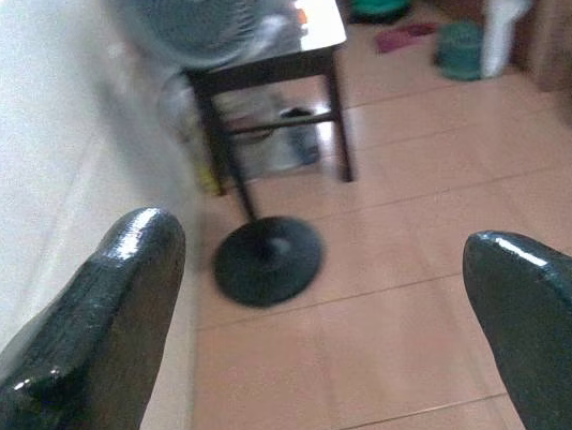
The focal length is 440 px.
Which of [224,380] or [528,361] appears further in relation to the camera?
[224,380]

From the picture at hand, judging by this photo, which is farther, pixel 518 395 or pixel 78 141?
pixel 78 141

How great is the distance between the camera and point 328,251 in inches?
42.25

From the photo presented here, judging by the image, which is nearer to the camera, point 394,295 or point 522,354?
point 522,354

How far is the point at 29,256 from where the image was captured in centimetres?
50.2

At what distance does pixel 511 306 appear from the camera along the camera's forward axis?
0.275ft

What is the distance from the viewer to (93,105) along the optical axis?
0.75m

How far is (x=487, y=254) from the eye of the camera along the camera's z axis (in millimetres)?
93

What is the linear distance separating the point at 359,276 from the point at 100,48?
0.71 meters

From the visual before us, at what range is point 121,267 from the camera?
0.07 meters

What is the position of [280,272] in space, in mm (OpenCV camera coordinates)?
(-13, 135, 1023)

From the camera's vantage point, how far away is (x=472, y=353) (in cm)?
83.8

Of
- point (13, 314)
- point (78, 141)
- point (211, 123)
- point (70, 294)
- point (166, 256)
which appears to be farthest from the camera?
point (211, 123)

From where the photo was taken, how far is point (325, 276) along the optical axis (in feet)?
3.34

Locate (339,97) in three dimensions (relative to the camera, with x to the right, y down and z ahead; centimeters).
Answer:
(13.1, -29.1, 107.4)

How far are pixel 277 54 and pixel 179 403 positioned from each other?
2.476 ft

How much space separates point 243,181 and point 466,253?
84.2 centimetres

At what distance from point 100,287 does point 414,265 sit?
3.225ft

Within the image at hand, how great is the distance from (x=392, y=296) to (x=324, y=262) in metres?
0.19

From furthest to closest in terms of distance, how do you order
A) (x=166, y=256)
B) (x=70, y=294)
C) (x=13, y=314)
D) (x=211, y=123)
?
1. (x=211, y=123)
2. (x=13, y=314)
3. (x=166, y=256)
4. (x=70, y=294)

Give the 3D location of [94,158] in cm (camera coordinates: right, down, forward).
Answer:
(-30.5, -9.1, 70.8)

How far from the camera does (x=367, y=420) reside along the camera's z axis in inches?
31.27
